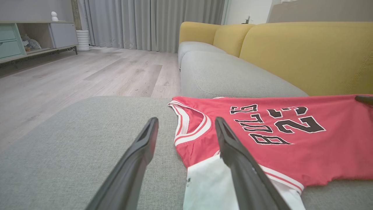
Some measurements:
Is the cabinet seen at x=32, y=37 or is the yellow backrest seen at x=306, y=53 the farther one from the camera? cabinet
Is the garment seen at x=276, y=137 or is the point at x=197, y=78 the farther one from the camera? point at x=197, y=78
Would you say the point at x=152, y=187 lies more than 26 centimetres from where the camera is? no
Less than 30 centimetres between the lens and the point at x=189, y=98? no
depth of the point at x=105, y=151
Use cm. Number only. 20.1
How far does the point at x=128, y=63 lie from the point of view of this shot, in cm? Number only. 215.8
